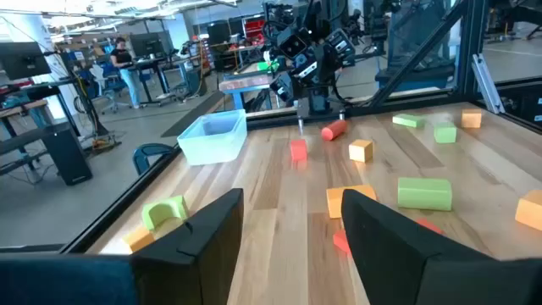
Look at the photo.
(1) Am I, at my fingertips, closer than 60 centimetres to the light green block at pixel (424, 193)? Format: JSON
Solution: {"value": true}
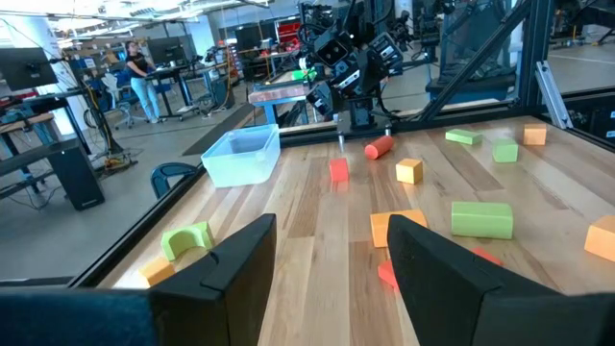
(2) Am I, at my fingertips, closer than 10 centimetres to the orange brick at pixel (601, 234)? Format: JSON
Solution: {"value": false}
